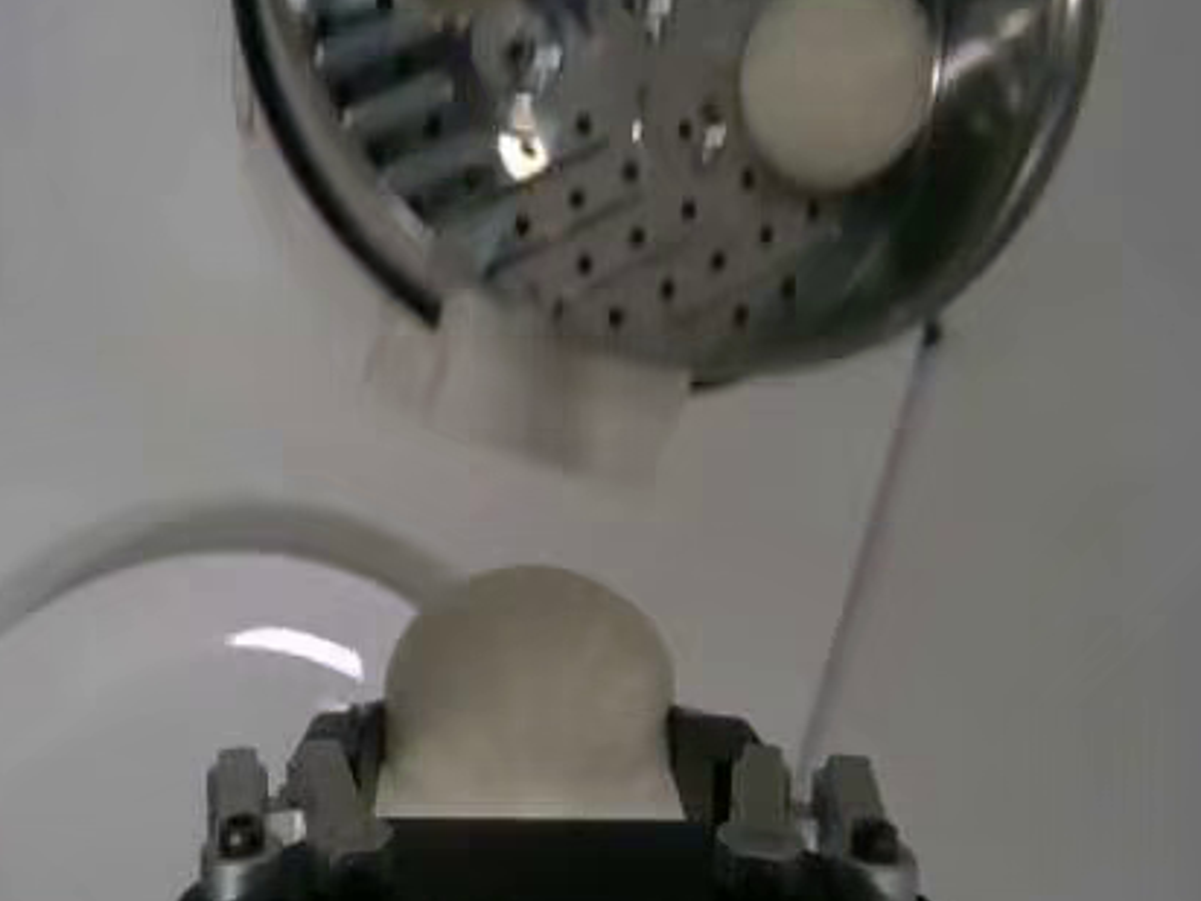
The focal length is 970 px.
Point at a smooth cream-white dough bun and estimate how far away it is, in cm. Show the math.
Position in the image: (840, 45)
Edge pixels: (741, 77), (931, 77)
Size in the image = 931 - 741 = 190 px
Actual size ≈ 6.7 cm
Distance = focal length · actual size / size in the image = 970 · 6.7 / 190 = 34.2 cm
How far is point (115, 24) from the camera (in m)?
0.452
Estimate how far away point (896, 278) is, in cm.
35.9
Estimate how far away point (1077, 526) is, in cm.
61.1
